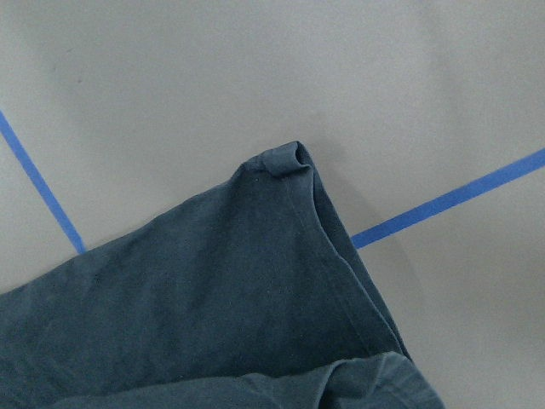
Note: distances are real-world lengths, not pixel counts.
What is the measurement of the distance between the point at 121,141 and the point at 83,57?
0.195 ft

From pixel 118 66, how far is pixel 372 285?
21.9cm

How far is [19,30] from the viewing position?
264mm

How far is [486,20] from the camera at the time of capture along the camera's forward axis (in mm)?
219

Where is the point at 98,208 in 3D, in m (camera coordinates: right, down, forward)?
(-0.127, 0.004, 0.285)

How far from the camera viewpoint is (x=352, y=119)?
0.793 feet

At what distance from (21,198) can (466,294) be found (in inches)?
12.63

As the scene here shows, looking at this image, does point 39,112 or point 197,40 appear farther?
point 39,112

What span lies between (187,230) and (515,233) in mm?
208

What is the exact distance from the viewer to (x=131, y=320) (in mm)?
293

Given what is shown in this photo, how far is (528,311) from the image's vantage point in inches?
9.81

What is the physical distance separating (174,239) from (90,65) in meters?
0.128

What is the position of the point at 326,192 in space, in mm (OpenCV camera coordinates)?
(33, -6, 246)

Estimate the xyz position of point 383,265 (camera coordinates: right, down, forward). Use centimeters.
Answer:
(7.2, 4.1, 25.8)

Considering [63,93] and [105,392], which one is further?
[105,392]

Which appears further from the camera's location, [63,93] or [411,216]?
[63,93]

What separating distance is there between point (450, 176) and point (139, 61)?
210 millimetres

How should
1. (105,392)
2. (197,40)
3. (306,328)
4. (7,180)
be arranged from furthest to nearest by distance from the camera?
(105,392) > (7,180) > (306,328) > (197,40)

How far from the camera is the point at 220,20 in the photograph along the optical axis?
0.793 ft

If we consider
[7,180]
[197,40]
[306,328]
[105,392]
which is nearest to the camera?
[197,40]

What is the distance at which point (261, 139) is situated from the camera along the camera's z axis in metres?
0.254

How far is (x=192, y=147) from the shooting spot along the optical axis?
26.3 centimetres

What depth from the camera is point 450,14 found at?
0.221 metres
